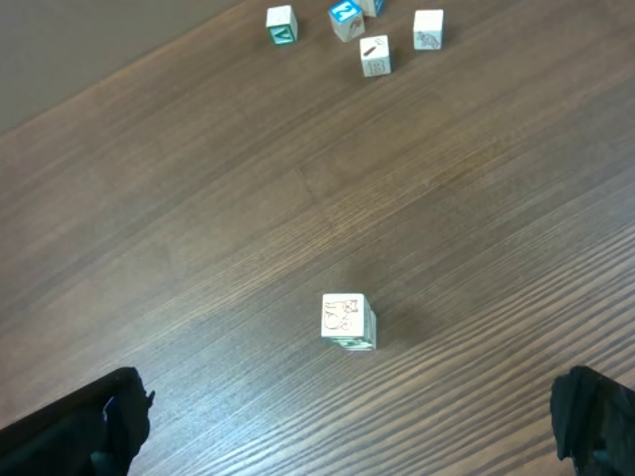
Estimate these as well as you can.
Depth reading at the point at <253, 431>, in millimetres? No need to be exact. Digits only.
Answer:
376
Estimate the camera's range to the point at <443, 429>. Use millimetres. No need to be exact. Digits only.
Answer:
338
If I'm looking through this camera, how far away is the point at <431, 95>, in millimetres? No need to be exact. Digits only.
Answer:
455
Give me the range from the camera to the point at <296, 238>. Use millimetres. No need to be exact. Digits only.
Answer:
434
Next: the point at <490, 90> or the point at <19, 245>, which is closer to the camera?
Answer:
point at <490, 90>
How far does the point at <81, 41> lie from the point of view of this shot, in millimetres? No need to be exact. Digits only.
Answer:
546
